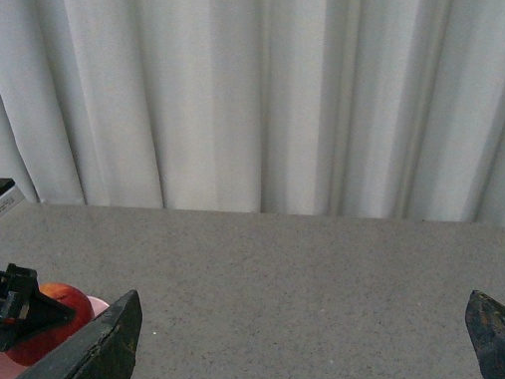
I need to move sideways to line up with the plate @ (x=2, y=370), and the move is 260 millimetres to the left.
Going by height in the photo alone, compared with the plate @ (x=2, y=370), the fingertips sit higher.
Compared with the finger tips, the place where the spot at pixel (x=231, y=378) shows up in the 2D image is lower.
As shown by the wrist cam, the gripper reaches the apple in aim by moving down.
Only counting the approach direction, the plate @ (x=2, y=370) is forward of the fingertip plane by 174 millimetres.
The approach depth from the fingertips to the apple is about 172 millimetres.
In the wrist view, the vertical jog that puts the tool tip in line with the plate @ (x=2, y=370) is 253 millimetres down.
